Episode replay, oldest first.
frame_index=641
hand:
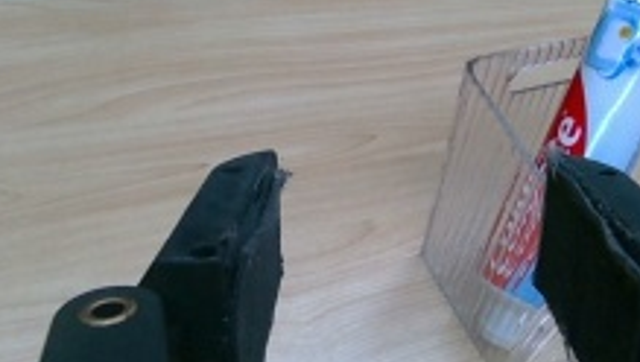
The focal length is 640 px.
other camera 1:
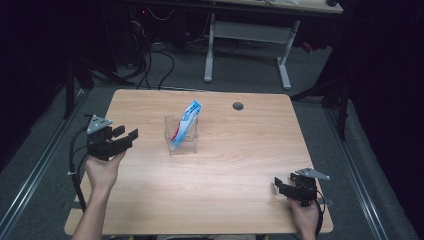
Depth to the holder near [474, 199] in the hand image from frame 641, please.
About 0.251 m.

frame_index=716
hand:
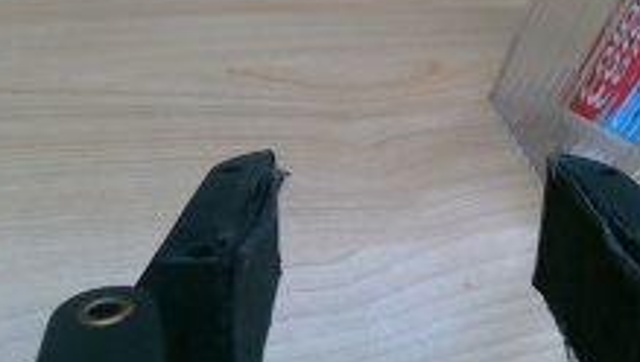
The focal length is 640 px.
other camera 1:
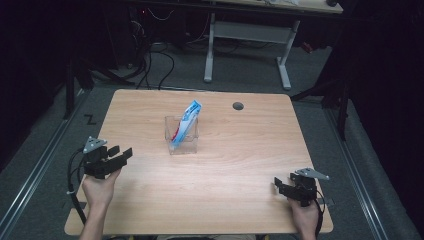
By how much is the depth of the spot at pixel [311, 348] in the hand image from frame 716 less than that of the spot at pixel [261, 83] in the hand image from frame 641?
0.188 m.

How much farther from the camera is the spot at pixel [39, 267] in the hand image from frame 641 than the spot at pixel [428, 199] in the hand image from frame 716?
0.044 m.

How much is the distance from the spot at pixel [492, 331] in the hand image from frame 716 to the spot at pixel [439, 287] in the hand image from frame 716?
About 0.024 m.

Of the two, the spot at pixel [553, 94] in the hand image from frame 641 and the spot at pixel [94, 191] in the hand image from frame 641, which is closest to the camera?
The spot at pixel [553, 94] in the hand image from frame 641.

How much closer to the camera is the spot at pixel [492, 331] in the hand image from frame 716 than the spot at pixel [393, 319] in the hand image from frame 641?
0.073 m.

